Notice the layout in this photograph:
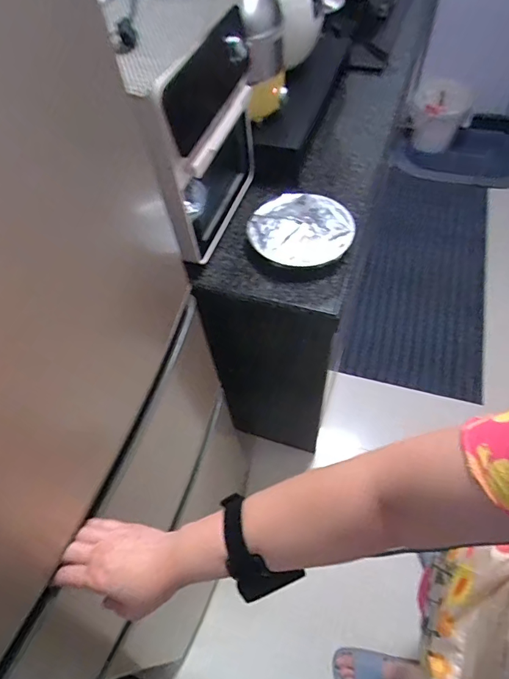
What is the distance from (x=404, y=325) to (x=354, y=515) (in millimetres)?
1579

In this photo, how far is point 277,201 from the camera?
89.6cm

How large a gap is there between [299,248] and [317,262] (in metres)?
0.041

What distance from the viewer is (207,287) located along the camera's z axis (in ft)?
2.665

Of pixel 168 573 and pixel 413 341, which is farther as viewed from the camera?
pixel 413 341

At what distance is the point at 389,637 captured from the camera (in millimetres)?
1131

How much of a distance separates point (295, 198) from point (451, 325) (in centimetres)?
120.2

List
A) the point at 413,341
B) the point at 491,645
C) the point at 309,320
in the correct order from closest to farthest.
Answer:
the point at 491,645
the point at 309,320
the point at 413,341

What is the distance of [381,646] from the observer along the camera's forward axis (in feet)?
3.694

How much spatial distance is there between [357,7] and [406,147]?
0.834 m

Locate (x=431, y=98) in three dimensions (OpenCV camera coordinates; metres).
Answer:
(0.799, -1.091, 1.918)

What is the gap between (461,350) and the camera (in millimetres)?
1834

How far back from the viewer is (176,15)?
69.3cm

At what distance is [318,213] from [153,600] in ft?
2.361

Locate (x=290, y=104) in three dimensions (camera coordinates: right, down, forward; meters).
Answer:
(0.093, -0.612, 1.103)

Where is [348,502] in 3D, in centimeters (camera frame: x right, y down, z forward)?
(7.7, 13.3, 34.7)

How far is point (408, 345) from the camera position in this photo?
1.815 metres

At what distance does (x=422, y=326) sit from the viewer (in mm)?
1802

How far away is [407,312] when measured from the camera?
180.5cm

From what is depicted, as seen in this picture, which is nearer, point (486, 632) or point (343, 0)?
point (486, 632)

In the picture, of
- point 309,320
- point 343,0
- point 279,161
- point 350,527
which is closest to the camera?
point 350,527

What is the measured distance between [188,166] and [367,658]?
49.99 inches

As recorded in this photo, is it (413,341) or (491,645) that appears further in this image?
(413,341)
